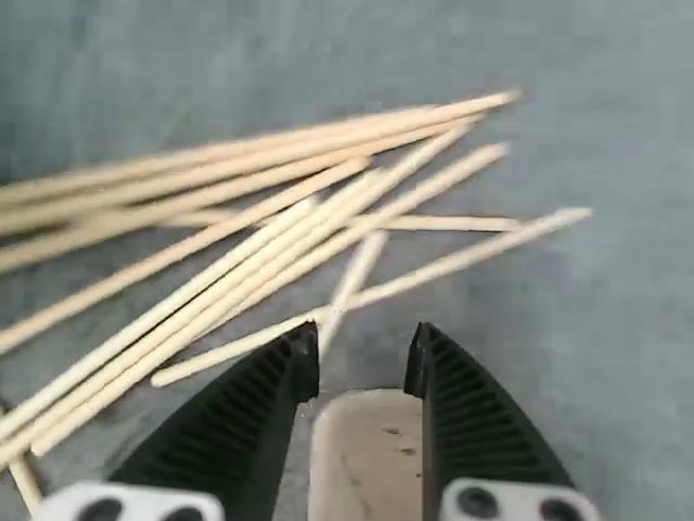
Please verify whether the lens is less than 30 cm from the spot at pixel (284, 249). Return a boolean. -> True
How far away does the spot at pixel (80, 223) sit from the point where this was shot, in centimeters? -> 16.4
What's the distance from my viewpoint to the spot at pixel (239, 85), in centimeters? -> 17.6
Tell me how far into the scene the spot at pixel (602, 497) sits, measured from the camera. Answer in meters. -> 0.255
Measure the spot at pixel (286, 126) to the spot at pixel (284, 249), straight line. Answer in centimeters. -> 4.6
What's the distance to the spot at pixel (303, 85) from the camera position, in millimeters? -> 182
